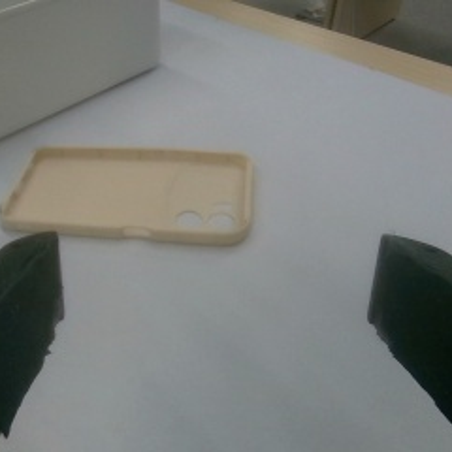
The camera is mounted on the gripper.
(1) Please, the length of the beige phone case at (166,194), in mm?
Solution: 170 millimetres
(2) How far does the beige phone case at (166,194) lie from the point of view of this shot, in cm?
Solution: 29 centimetres
